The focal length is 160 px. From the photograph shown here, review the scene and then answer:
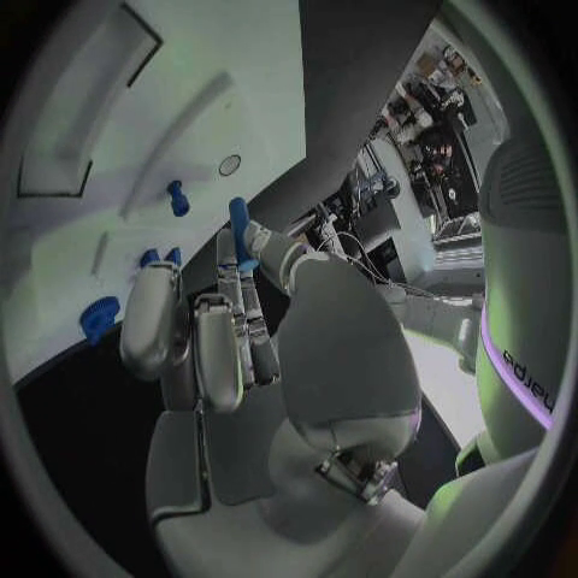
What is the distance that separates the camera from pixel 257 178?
18.1 cm

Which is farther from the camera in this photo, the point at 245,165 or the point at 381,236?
the point at 381,236

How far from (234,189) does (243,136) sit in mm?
66

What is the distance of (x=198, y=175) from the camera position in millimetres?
109

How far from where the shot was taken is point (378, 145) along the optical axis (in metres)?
2.177

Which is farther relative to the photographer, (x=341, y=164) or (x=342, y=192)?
(x=342, y=192)

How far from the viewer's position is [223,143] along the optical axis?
0.101 meters

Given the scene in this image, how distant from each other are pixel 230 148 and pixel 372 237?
164.0cm

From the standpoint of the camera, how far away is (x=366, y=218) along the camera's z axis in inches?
56.63

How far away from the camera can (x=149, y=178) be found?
0.077 m

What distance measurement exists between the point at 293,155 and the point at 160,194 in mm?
161

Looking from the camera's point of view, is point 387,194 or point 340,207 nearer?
point 340,207

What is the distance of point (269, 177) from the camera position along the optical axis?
0.198m

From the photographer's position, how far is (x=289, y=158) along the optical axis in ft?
0.607

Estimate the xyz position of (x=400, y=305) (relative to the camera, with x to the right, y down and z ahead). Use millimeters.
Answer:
(312, 37, 371)

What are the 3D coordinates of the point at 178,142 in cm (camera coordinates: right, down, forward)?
(-6.5, -7.2, 7.2)

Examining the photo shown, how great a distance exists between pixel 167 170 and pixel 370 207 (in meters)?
1.708

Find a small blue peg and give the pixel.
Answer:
(239, 228)
